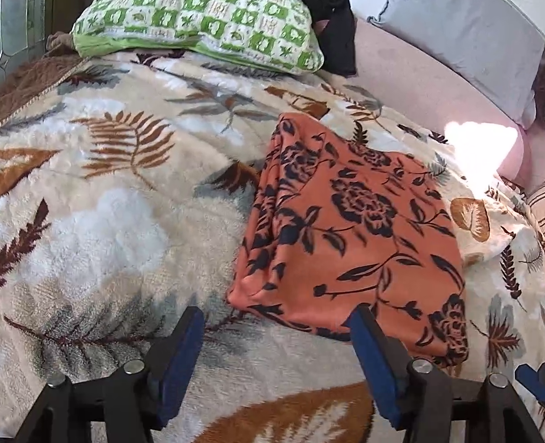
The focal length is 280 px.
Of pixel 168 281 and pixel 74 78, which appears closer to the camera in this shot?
pixel 168 281

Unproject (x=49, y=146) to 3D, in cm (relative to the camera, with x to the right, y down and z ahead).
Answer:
(-26.6, -9.4, 24.7)

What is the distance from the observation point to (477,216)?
45.7 centimetres

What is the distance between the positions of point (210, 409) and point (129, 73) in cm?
51.8

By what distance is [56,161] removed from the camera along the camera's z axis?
23.5 cm

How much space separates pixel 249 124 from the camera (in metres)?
0.383

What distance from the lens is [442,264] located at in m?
0.244

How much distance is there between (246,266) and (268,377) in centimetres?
8.2

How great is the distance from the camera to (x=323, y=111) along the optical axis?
47.1 centimetres

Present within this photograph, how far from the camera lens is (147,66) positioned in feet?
1.368

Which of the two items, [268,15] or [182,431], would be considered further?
[268,15]

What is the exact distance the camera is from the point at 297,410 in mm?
165

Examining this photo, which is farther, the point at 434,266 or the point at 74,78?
the point at 74,78

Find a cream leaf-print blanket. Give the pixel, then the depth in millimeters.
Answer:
[62,218], 197 millimeters

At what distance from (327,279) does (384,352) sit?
122 mm

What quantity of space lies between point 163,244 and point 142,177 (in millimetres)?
76

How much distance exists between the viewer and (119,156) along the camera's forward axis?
0.270m

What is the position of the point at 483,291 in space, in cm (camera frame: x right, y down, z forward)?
(30.9, 9.7, 31.5)
